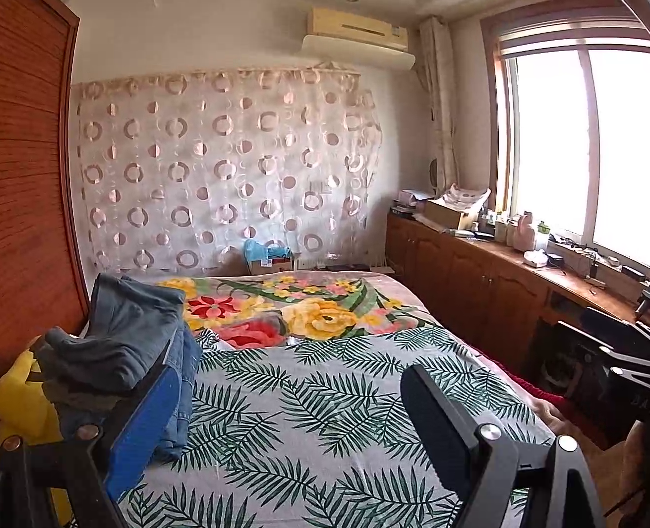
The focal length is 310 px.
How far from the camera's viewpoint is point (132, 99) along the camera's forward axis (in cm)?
151.4

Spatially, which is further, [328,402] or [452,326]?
[452,326]

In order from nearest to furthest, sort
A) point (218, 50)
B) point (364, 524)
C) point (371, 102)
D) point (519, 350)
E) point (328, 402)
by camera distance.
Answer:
point (364, 524)
point (328, 402)
point (519, 350)
point (218, 50)
point (371, 102)

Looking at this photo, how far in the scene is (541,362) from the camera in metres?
1.210

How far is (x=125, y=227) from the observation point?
1.731 m

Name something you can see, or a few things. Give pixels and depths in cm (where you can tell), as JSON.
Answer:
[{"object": "yellow plush toy", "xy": [18, 402]}, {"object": "leaf-print sheet", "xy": [296, 451], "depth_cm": 32.4}]

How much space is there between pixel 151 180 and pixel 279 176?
0.856m

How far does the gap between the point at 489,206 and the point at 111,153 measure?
8.082ft

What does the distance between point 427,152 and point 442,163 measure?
0.275m

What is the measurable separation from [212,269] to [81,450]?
2087 mm

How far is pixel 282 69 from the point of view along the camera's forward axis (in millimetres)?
1787

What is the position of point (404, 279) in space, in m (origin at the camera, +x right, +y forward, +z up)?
(0.566, 2.124, -0.102)

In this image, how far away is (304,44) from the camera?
1.725 meters

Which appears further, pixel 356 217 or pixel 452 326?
pixel 356 217

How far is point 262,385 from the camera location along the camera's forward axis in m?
0.437

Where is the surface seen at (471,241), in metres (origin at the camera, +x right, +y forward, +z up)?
(0.826, 1.591, 0.137)

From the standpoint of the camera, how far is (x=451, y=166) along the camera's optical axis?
199.6 cm

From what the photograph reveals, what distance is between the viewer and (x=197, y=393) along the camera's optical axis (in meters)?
0.402
